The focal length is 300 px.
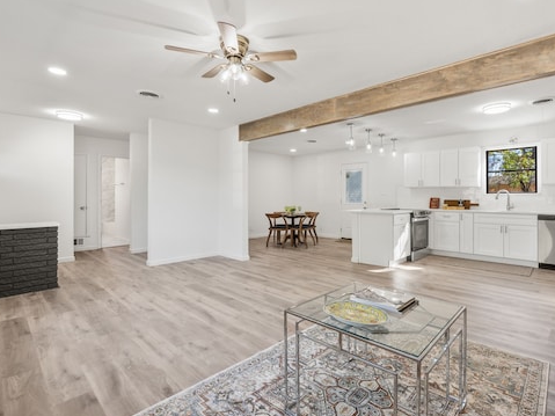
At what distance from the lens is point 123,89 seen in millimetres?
3923

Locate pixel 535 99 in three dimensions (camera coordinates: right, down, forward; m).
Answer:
(3.61, -1.52, 3.86)

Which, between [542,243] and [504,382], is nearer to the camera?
[504,382]

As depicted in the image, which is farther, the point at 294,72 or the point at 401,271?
the point at 401,271

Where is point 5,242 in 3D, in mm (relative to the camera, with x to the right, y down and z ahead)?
(-3385, 427, 4018)

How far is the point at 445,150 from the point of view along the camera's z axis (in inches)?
241

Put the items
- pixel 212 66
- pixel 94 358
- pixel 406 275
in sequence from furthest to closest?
1. pixel 406 275
2. pixel 212 66
3. pixel 94 358

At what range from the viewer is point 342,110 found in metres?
3.96

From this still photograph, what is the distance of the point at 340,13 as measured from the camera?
84.4 inches

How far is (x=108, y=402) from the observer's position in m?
1.88

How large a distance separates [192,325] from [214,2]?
8.83 feet

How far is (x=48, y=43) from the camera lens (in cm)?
273

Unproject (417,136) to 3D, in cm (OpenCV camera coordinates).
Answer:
(316, -161, 640)

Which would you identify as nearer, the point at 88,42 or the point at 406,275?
the point at 88,42

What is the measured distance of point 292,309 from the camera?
6.04ft

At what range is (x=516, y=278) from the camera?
4199 mm

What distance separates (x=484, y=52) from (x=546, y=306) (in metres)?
2.78

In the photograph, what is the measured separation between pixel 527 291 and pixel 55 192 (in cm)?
761

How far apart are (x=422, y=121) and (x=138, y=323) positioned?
5175 mm

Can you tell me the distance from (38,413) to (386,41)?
354 centimetres

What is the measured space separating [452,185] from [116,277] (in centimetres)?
643

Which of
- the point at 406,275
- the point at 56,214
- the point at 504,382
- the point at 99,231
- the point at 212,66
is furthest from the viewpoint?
the point at 99,231

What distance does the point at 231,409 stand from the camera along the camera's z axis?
1.76 metres
